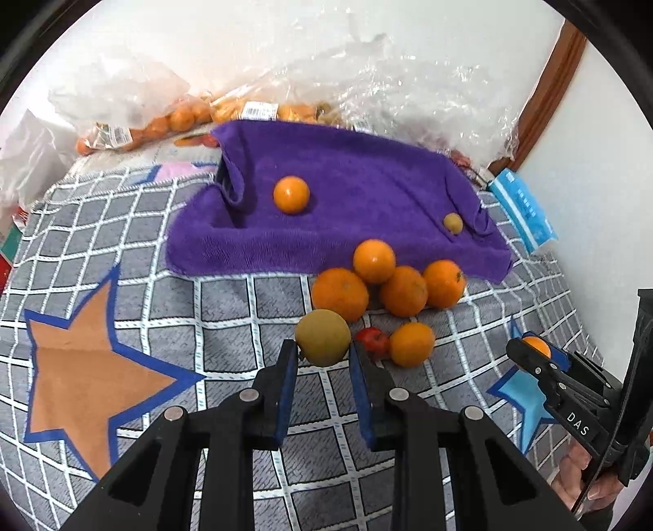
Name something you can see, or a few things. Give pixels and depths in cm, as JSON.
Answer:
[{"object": "small greenish fruit", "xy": [453, 223], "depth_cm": 26.4}, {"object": "red fruit", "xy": [372, 340], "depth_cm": 16.6}, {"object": "purple towel", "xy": [347, 196], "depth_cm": 26.2}, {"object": "oval orange fruit", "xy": [411, 344], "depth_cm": 16.2}, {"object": "grey checked cloth", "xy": [123, 229], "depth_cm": 17.9}, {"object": "yellow-green round fruit", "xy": [323, 342], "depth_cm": 11.4}]

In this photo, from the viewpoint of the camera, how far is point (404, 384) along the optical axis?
0.17m

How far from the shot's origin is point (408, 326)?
0.17 m

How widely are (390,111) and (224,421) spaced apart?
1.315ft

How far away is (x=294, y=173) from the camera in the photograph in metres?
0.26

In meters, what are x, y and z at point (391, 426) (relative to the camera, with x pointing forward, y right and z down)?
(0.066, 0.021, 0.043)

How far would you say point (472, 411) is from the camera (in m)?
0.06

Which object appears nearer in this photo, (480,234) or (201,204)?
(201,204)

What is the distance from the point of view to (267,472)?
0.11m

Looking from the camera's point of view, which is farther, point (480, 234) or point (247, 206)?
point (480, 234)

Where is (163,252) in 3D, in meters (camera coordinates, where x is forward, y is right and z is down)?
(0.176, -0.131, -0.026)

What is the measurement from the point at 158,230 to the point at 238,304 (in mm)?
108

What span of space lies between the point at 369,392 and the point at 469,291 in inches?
8.50

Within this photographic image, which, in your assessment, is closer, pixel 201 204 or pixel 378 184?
pixel 201 204

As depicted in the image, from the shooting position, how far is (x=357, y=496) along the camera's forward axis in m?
0.12

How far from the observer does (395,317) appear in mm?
199

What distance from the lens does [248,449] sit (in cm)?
5.7

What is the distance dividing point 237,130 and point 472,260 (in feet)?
0.99
